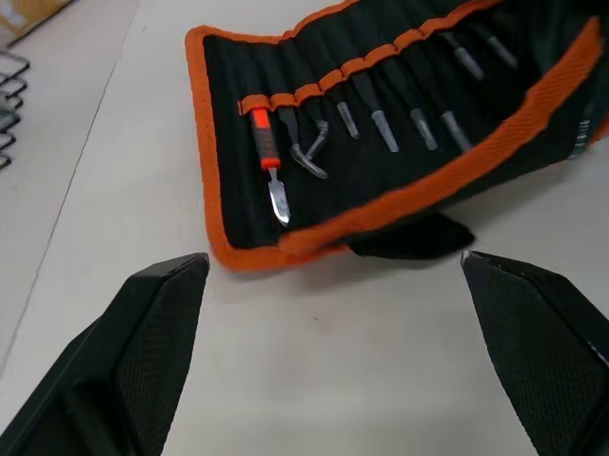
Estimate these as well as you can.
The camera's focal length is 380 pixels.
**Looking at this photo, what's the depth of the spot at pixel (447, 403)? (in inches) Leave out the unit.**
4.3

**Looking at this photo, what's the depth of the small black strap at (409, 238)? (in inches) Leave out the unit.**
5.9

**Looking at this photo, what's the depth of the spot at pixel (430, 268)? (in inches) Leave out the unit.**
5.5

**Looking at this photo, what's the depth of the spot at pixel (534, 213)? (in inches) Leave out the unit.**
5.4

